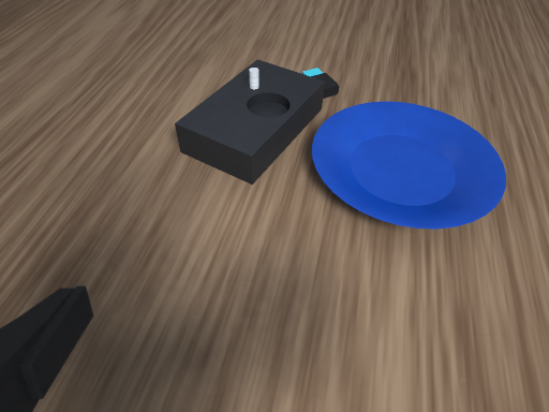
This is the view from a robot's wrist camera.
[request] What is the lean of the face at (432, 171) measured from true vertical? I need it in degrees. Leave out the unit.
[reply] 90
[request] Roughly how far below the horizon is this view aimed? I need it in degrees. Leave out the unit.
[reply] 48
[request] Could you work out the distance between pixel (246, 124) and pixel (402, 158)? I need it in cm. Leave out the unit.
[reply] 14.3
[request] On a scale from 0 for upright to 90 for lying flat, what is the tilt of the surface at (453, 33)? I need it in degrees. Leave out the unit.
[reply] 90
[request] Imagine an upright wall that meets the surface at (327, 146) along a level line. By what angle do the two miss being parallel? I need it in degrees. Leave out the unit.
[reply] 68
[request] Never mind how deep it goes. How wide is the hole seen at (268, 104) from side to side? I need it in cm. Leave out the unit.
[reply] 3.9
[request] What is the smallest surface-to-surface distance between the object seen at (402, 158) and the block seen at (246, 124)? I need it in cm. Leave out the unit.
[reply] 2.1
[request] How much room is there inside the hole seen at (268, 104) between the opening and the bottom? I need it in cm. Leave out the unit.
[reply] 1.0
